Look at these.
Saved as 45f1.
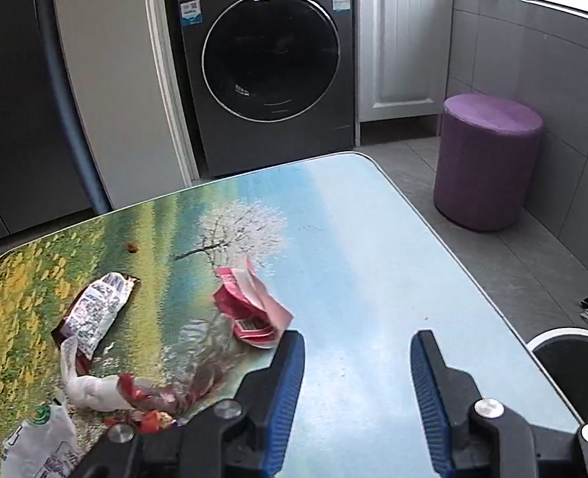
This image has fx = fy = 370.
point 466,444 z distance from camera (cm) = 6
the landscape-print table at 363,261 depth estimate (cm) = 33
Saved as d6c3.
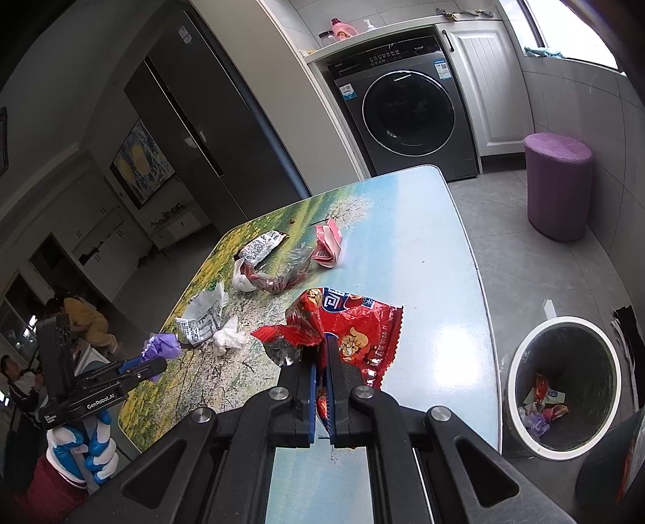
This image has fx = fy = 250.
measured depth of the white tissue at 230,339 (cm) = 30
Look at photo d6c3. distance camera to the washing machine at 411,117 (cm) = 98
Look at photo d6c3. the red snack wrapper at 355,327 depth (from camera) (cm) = 12
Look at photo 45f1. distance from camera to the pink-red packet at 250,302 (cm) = 27
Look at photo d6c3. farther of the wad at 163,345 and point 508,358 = point 508,358
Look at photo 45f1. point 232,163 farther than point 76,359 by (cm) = 112
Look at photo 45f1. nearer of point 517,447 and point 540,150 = point 517,447
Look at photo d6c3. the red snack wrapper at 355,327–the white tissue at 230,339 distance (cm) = 23
